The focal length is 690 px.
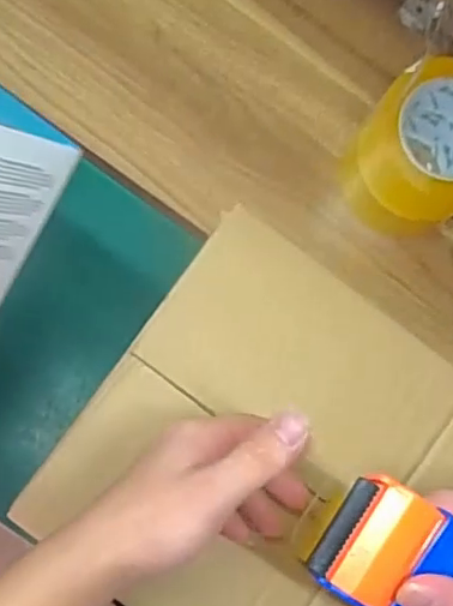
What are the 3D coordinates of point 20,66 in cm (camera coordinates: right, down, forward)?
(-17.7, -19.6, 62.1)

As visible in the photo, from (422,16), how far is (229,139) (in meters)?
0.216

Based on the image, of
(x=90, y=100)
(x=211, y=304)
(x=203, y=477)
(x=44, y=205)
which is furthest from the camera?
(x=90, y=100)

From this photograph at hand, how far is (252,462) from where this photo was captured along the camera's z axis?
0.316m

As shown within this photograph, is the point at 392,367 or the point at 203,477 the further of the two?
the point at 392,367

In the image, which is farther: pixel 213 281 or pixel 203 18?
pixel 203 18

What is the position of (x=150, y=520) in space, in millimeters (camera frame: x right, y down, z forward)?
(-36, 103, 315)

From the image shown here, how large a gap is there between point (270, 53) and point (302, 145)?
0.088 metres

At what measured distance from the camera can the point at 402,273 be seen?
0.646 metres

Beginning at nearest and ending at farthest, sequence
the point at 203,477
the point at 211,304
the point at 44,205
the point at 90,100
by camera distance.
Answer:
the point at 203,477 → the point at 44,205 → the point at 211,304 → the point at 90,100

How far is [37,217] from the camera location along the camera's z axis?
379 millimetres

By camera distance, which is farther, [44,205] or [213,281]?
[213,281]

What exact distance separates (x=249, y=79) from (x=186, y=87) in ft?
0.186

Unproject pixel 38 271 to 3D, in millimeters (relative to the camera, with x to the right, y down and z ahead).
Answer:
(-162, -24, 599)

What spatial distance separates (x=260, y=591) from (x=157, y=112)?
417 millimetres

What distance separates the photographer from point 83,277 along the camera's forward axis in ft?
2.020

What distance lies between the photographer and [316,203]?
2.107 ft

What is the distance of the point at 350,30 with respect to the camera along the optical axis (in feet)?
2.264

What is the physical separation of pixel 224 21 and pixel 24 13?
0.570ft

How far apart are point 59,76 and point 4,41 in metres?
0.054

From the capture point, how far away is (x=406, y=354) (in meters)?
0.472

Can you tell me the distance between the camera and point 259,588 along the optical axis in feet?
1.365

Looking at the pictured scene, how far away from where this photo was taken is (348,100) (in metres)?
0.661
